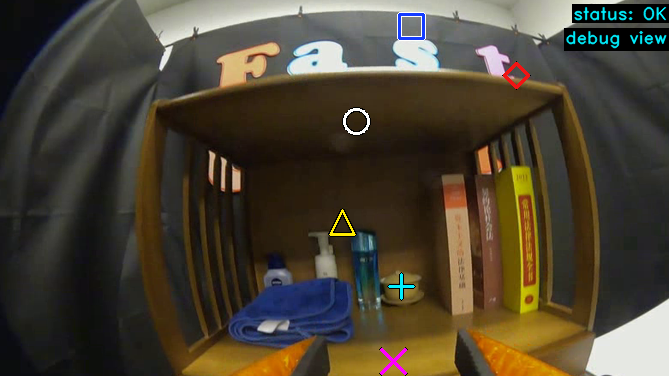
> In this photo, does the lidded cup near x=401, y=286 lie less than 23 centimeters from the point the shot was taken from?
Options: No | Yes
No
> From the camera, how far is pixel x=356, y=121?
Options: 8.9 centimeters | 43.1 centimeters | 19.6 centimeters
43.1 centimeters
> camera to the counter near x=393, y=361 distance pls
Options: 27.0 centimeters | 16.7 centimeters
27.0 centimeters
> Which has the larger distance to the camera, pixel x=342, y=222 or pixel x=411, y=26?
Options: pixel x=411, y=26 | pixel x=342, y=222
pixel x=411, y=26
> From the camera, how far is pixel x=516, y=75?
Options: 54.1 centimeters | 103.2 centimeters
103.2 centimeters
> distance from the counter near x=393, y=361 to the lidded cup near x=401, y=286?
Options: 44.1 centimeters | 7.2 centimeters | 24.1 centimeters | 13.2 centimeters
24.1 centimeters
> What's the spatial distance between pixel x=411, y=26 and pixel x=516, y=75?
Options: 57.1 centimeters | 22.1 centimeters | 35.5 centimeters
57.1 centimeters
